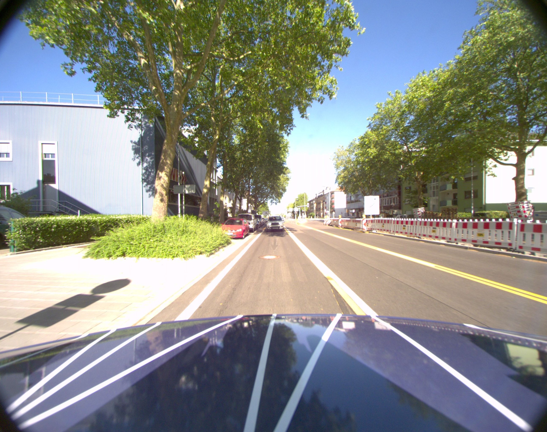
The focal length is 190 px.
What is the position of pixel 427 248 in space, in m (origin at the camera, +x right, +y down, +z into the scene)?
(6.94, 1.38, 8.74)

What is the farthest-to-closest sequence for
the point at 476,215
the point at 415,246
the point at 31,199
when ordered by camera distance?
the point at 476,215 > the point at 31,199 > the point at 415,246

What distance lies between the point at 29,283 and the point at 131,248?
2.30 metres

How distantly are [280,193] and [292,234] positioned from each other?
3747cm

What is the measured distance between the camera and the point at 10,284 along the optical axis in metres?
4.40

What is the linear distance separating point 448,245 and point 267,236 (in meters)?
11.2

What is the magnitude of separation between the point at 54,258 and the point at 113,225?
4178mm

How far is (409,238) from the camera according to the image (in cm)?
1144

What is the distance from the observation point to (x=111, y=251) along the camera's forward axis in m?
6.47

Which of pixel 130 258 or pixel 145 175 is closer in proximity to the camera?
pixel 130 258

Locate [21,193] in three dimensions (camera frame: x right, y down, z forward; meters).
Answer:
(-20.38, -2.00, 15.48)

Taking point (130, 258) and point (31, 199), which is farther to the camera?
point (31, 199)

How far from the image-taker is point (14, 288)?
4226mm

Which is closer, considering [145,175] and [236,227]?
[236,227]

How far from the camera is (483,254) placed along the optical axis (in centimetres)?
696

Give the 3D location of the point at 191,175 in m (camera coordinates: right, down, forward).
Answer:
(-12.16, -6.16, 28.07)

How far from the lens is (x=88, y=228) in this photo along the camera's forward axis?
30.9 feet

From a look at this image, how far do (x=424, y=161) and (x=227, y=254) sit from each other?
25.6 metres

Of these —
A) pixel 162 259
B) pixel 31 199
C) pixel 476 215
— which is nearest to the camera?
pixel 162 259

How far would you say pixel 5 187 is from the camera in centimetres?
1870

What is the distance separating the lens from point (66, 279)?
4869 millimetres

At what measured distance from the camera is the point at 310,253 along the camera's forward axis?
28.2 ft

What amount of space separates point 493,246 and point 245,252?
9.62m
